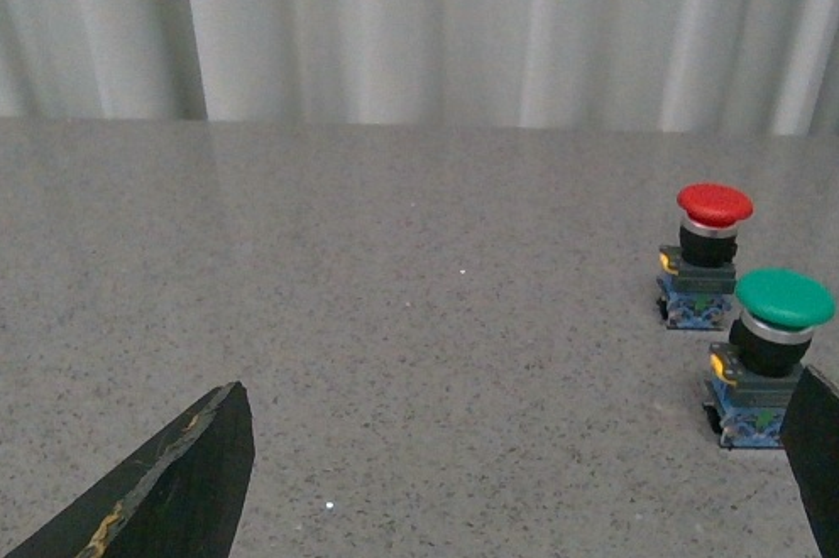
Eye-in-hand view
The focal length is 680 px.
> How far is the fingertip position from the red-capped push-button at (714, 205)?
About 279 mm straight-line.
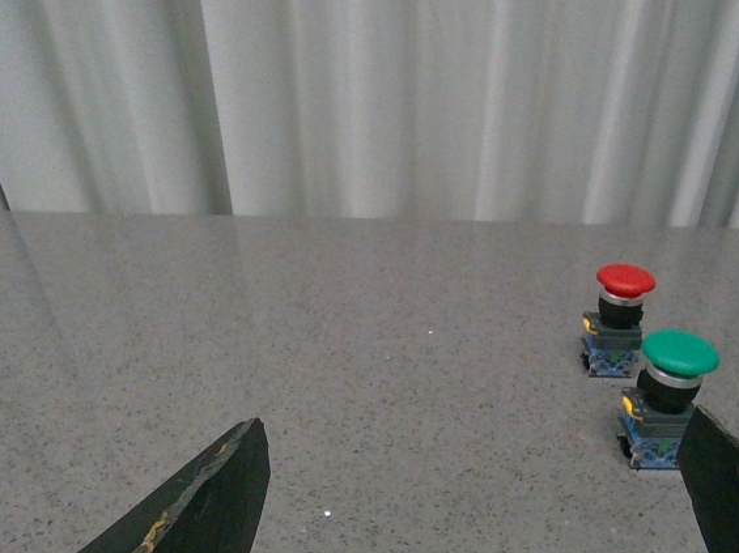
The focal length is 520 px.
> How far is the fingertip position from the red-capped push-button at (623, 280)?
About 279 mm straight-line.
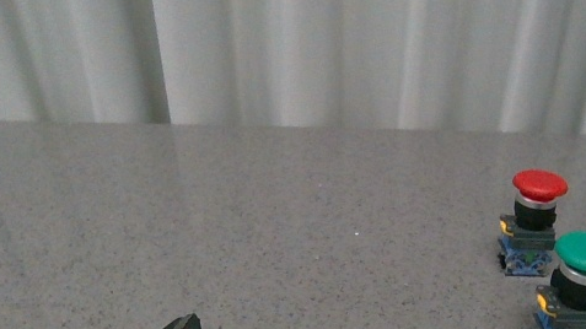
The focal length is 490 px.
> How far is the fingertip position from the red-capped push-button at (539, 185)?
About 278 mm straight-line.
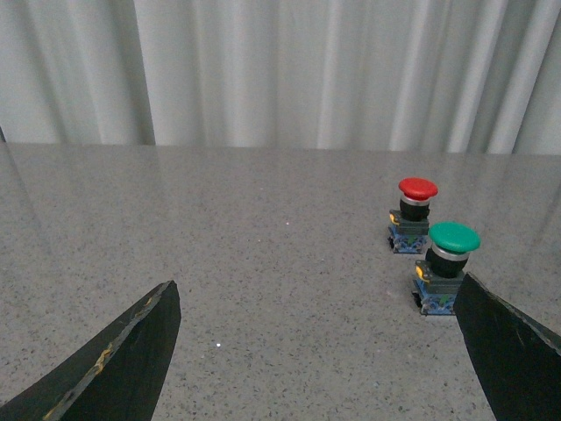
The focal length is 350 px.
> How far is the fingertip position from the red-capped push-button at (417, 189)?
About 279 mm straight-line.
